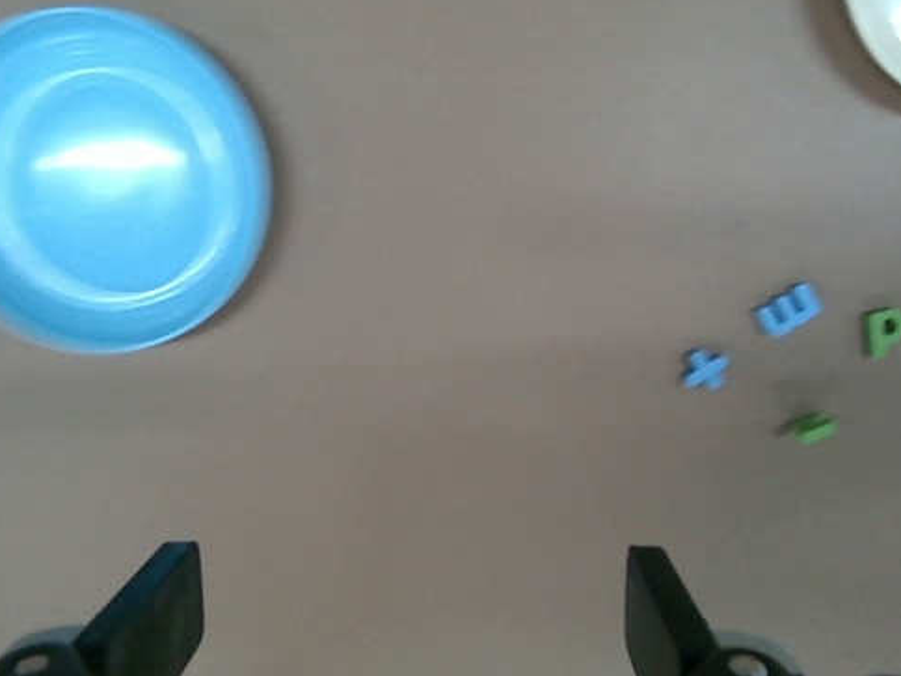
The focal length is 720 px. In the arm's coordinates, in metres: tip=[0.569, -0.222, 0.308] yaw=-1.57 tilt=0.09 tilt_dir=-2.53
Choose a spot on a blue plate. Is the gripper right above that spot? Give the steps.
Blue plate: at (90, 166)
Where the gripper would land: (419, 335)
Offset right in the picture: about -0.196 m
Offset up in the picture: about 0.111 m
Picture right, in the arm's axes = (cos(yaw), sin(yaw)) = (cos(-1.57), sin(-1.57)) = (0.001, -1.000)
Picture up, in the arm's axes = (-sin(yaw), cos(yaw)) = (1.000, 0.001)
Move = offset right * picture right + offset up * picture up = -0.196 * (0.001, -1.000) + 0.111 * (1.000, 0.001) = (0.111, 0.196) m
New position = tip + move = (0.569, -0.222) + (0.111, 0.196) = (0.680, -0.026) m
Length of the move = sqrt(0.111^2 + 0.196^2) = 0.225 m
Lined up (within 0.02 m)? 0.225 >= 0.02, so no
